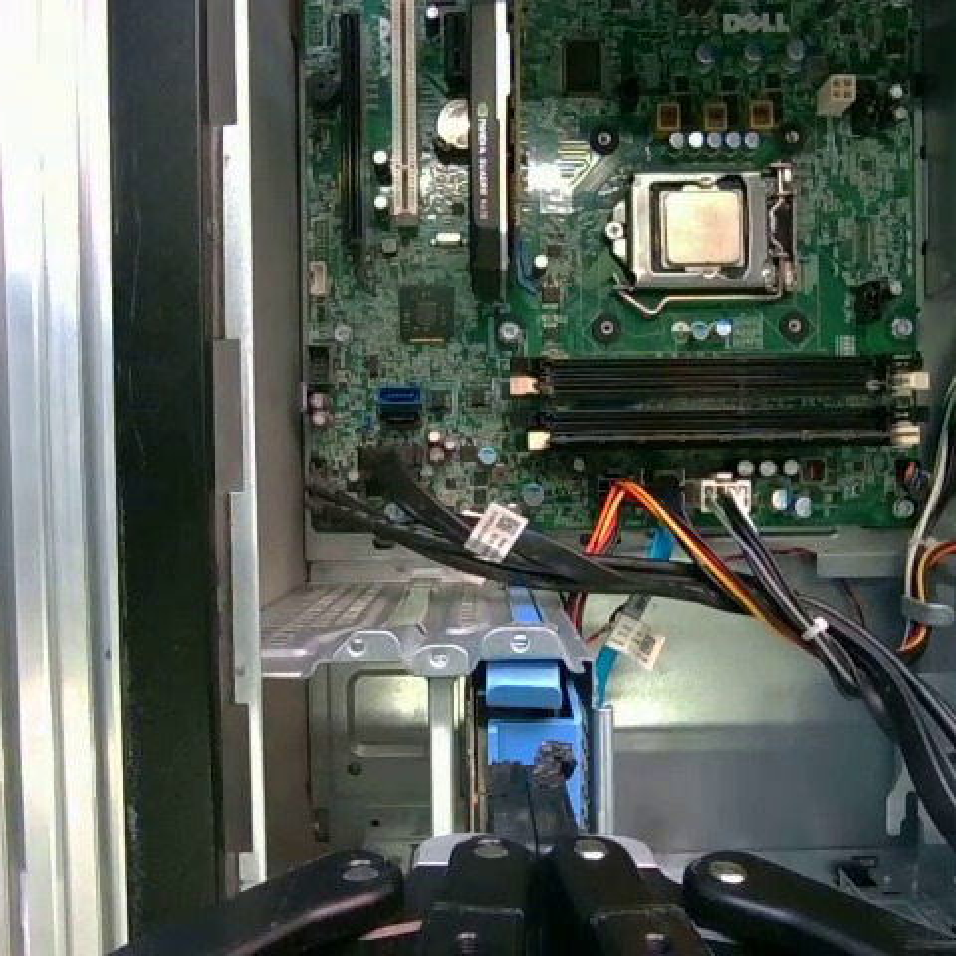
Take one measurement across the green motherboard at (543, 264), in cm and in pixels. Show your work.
Physical span ≈ 24.2 cm
Endpoints: (307, 264), (917, 264)
Apparent span = 917 − 307 = 610 px
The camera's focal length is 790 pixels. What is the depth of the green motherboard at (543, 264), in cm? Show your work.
Distance from the camera = focal length × physical span / apparent span = 790 × 24.2 / 610 = 31.3 cm
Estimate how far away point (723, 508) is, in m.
0.285
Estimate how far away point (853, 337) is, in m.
0.312
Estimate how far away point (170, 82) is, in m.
0.156
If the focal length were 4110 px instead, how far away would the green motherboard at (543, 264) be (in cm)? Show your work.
Distance from the camera = focal length × physical span / apparent span = 4110 × 24.2 / 610 = 163.1 cm
